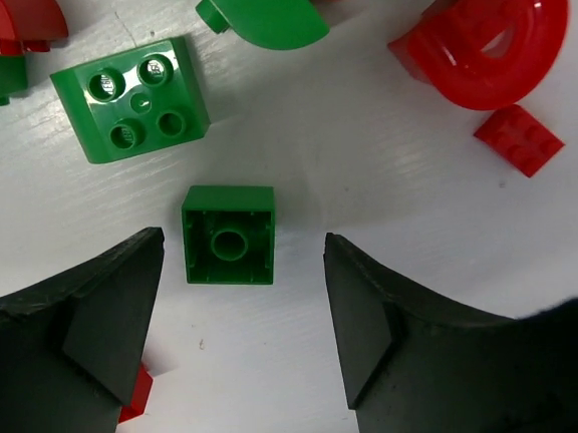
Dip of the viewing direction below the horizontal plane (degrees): 63
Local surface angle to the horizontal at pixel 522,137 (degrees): 6
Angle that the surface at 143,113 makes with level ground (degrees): 3
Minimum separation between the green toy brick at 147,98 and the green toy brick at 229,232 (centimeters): 1.9
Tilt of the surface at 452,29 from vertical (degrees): 75
